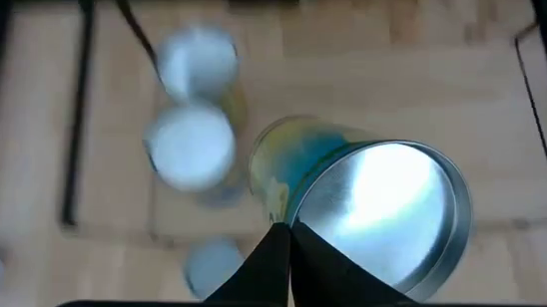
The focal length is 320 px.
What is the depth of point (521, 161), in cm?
32.3
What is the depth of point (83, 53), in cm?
43.3
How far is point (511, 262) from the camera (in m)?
0.341
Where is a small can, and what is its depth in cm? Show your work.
Position in the image: (197, 66)
Edge pixels: (165, 88), (236, 76)
Size in the image = √((236 − 165)² + (88 − 76)²) = 72 px
Physical size ≈ 5.7 cm
Depth = focal length × physical size / size in the image = 320 × 5.7 / 72 = 25.3 cm
